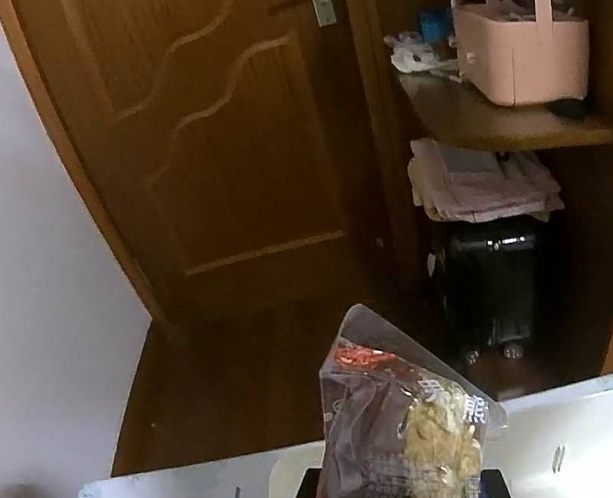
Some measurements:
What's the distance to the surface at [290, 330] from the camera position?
Roughly 56.2 inches.
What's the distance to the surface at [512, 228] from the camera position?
Roughly 36.0 inches.
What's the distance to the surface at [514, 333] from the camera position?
Roughly 41.8 inches.
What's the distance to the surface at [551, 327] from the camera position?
Roughly 41.1 inches.
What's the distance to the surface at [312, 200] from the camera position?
Roughly 53.0 inches.
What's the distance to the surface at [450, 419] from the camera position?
Roughly 3.7 inches.
